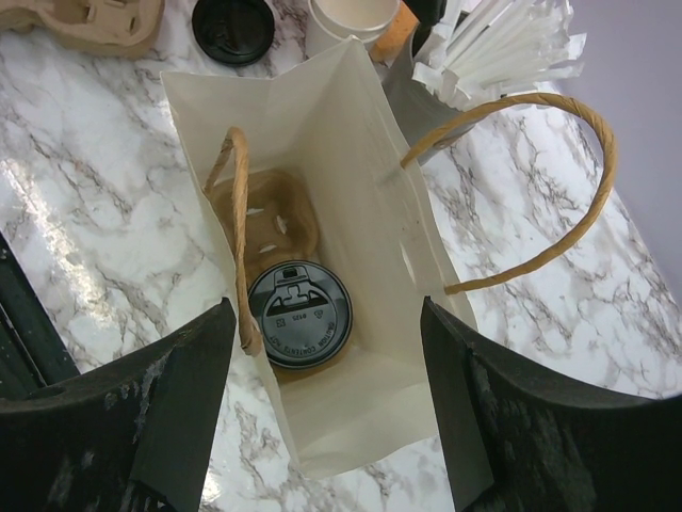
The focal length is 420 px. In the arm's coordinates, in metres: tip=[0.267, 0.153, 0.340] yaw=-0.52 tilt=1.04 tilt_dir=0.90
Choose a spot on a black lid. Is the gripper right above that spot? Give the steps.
Black lid: at (299, 303)
Spot straight below the gripper: (277, 318)
Error right in the picture: about 0.017 m
Error up in the picture: about 0.012 m
Picture right, in the arm's axes = (cos(yaw), sin(yaw)) = (cos(-0.52), sin(-0.52)) = (0.868, -0.497)
Picture up, in the arm's axes = (-sin(yaw), cos(yaw)) = (0.497, 0.868)
Move = error right * picture right + error up * picture up = 0.017 * (0.868, -0.497) + 0.012 * (0.497, 0.868) = (0.021, 0.002) m
New position = tip + move = (0.267, 0.153) + (0.021, 0.002) = (0.288, 0.155) m
Distance to move = sqrt(0.021^2 + 0.002^2) = 0.021 m
Lined up (within 0.02 m)? 0.021 >= 0.02, so no
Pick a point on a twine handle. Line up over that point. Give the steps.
Twine handle: at (567, 104)
Spot straight below the gripper: (277, 318)
Error right in the picture: about 0.093 m
Error up in the picture: about 0.081 m
Picture right, in the arm's axes = (cos(yaw), sin(yaw)) = (cos(-0.52), sin(-0.52)) = (0.868, -0.497)
Picture up, in the arm's axes = (-sin(yaw), cos(yaw)) = (0.497, 0.868)
Move = error right * picture right + error up * picture up = 0.093 * (0.868, -0.497) + 0.081 * (0.497, 0.868) = (0.121, 0.024) m
New position = tip + move = (0.267, 0.153) + (0.121, 0.024) = (0.388, 0.177) m
Distance to move = sqrt(0.121^2 + 0.024^2) = 0.123 m
Lined up to begin with (within 0.02 m)? 0.123 >= 0.02, so no
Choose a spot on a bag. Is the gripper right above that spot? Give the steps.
Bag: at (318, 122)
Spot straight below the gripper: (277, 318)
Error right in the picture: about 0.023 m
Error up in the picture: about 0.145 m
Picture right, in the arm's axes = (cos(yaw), sin(yaw)) = (cos(-0.52), sin(-0.52)) = (0.868, -0.497)
Picture up, in the arm's axes = (-sin(yaw), cos(yaw)) = (0.497, 0.868)
Move = error right * picture right + error up * picture up = 0.023 * (0.868, -0.497) + 0.145 * (0.497, 0.868) = (0.092, 0.114) m
New position = tip + move = (0.267, 0.153) + (0.092, 0.114) = (0.359, 0.267) m
Distance to move = sqrt(0.092^2 + 0.114^2) = 0.146 m
Lined up (within 0.02 m)? 0.146 >= 0.02, so no
